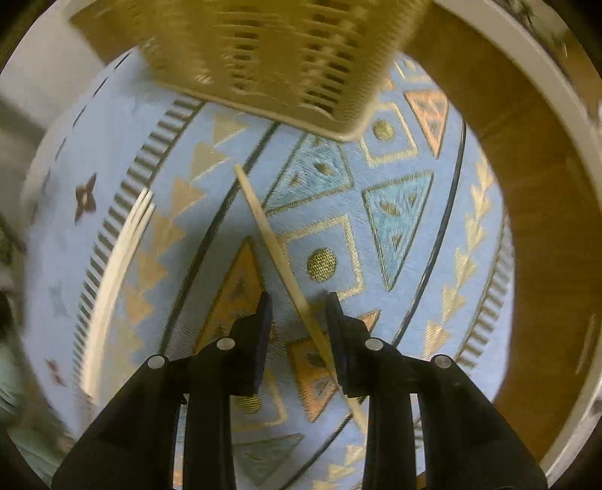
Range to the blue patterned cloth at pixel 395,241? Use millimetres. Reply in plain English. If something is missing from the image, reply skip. 123mm from the camera.
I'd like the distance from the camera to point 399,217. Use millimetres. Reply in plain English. Roughly 124mm.
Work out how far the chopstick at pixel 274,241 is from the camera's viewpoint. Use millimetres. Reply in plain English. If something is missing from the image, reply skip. Close to 120mm.
